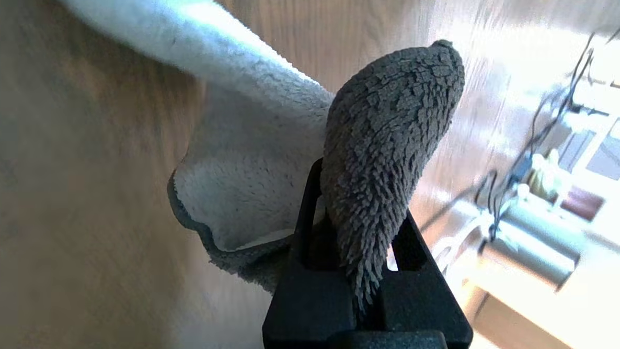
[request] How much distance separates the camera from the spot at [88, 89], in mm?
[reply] approx. 199 millimetres
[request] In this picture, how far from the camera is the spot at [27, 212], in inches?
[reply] approx. 8.0 inches
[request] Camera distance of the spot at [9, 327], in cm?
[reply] approx. 22.6 centimetres
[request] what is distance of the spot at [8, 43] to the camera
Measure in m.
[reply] approx. 0.169 metres
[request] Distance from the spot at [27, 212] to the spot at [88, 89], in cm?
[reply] approx. 8.2 centimetres
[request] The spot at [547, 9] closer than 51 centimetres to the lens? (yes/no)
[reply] no
